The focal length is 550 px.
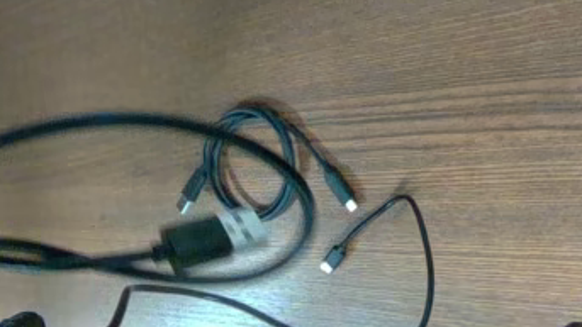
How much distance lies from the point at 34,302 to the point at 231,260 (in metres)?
0.34

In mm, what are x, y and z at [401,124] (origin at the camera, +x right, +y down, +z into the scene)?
(71, -25, 352)

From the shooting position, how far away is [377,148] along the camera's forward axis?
0.36m

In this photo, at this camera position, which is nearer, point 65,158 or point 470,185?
point 470,185

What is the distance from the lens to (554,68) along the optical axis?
29.4 centimetres

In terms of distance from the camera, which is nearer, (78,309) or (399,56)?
(399,56)

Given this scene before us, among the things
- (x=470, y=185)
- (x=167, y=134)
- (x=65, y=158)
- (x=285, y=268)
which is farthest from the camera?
(x=65, y=158)

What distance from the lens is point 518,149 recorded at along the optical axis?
0.31 metres

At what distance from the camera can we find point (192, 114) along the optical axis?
0.46 metres

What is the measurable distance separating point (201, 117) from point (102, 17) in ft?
0.51

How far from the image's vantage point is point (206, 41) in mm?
444

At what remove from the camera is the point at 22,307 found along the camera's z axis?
2.231 feet

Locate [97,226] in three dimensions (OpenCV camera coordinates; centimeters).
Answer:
(-19.5, 6.3, 56.5)

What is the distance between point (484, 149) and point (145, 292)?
354mm

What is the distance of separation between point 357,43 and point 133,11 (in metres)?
0.23

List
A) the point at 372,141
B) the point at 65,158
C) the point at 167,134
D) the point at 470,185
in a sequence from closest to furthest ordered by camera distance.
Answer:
the point at 470,185, the point at 372,141, the point at 167,134, the point at 65,158

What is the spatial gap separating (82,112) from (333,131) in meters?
0.30

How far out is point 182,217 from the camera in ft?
1.60

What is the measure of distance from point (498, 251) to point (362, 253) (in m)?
0.09

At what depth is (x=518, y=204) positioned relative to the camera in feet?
1.03

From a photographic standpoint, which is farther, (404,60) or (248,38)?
(248,38)

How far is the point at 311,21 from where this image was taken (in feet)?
1.25

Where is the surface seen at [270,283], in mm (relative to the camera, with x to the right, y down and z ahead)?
(-15, 94, 437)
